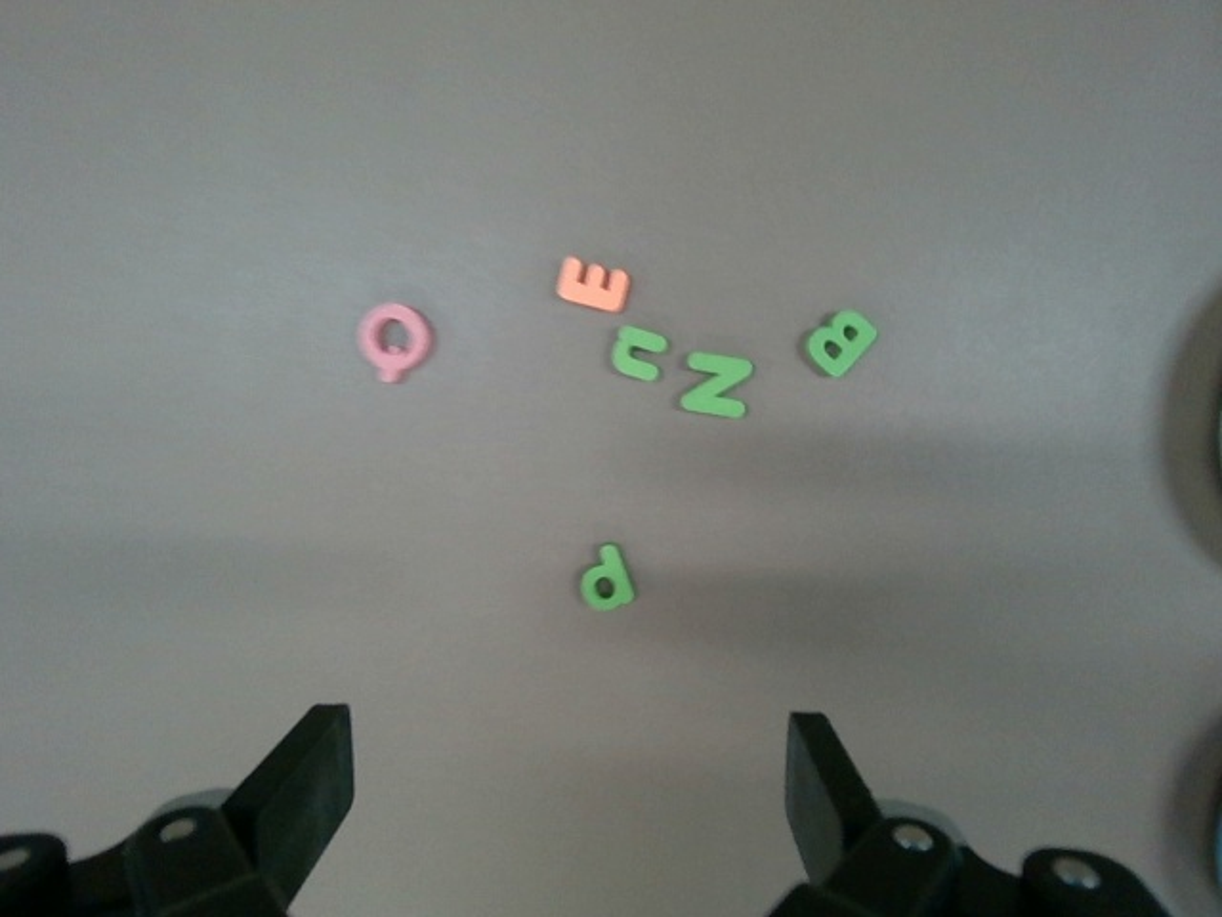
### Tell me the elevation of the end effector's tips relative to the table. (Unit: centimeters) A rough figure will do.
23

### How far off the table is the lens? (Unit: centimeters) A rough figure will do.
38

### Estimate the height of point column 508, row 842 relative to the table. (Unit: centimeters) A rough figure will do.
0

